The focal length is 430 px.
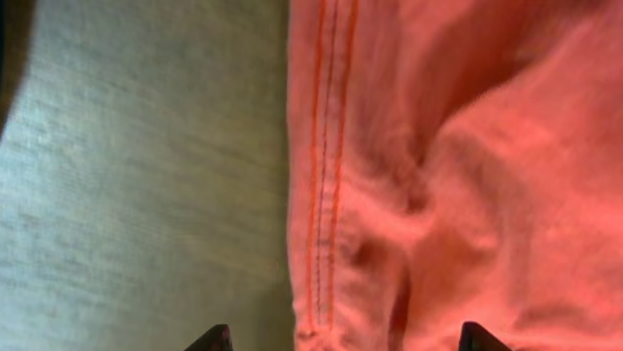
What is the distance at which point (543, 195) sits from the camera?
122 millimetres

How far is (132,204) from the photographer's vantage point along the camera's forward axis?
0.139 metres

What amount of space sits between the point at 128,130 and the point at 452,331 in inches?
4.84

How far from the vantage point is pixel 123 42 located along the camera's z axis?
11.3 centimetres

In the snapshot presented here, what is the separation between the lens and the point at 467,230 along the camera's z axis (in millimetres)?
130

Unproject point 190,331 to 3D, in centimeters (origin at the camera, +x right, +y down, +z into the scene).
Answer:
(-4.6, 5.9, 16.6)

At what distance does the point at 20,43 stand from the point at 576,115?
0.146m

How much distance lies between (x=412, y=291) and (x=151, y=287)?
0.091 m

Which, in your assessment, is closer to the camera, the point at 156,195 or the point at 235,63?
the point at 235,63

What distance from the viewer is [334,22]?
0.106m

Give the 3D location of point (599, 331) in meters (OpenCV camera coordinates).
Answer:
(0.104, 0.056, 0.144)

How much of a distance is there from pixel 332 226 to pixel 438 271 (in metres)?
0.038

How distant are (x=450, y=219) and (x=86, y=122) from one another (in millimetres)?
108

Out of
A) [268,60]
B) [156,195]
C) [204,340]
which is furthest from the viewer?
[156,195]

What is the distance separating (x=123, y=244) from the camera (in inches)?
5.79

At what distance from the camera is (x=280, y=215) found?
13.5 centimetres

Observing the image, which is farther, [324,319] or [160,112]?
[324,319]

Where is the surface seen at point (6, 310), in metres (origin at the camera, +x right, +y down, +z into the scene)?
(-0.114, 0.051, 0.169)

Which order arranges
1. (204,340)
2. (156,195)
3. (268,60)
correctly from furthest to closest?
1. (156,195)
2. (268,60)
3. (204,340)

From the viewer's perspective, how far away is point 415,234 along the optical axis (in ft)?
0.435

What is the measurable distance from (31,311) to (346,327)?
0.118 m

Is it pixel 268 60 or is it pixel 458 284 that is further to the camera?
pixel 458 284

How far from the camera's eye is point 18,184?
139 mm
